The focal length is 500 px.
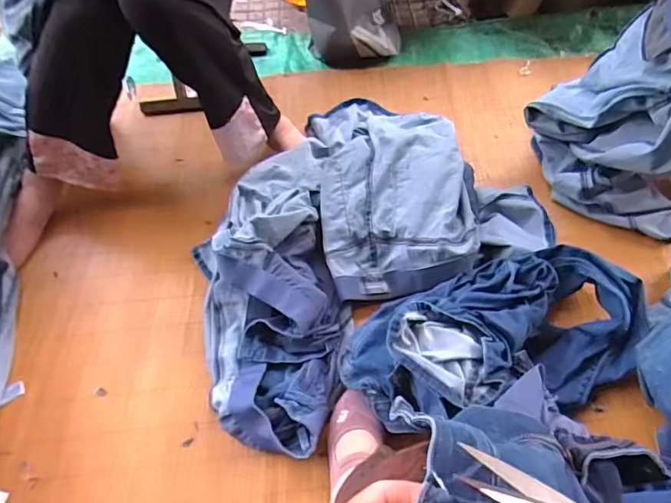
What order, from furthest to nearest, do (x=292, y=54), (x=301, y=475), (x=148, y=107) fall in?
(x=292, y=54) → (x=148, y=107) → (x=301, y=475)

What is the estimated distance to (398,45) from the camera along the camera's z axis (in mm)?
1452

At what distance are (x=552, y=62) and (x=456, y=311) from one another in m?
0.971

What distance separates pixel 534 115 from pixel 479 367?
609mm

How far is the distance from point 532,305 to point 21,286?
96.2cm

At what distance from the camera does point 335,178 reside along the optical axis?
38.50 inches

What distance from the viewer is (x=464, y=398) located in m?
0.713

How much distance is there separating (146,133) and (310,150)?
507 millimetres

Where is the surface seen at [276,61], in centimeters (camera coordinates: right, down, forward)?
(-17.2, -56.7, 151.8)

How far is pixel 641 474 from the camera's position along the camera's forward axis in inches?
16.86

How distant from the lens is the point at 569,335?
80.3cm

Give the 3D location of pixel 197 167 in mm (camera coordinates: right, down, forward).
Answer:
(-323, -200, 1225)

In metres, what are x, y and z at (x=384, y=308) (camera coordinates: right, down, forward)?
(0.079, 0.090, 0.791)

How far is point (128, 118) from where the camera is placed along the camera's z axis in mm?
1395

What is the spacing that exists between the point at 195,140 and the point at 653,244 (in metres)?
1.097

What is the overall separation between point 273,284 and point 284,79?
75.6cm

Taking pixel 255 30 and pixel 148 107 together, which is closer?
pixel 148 107

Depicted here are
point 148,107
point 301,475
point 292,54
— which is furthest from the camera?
point 292,54

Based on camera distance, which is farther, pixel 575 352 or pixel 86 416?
pixel 86 416

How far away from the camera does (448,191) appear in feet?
3.097

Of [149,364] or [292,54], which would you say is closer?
[149,364]

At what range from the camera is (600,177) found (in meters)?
0.963

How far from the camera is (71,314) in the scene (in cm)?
99.1
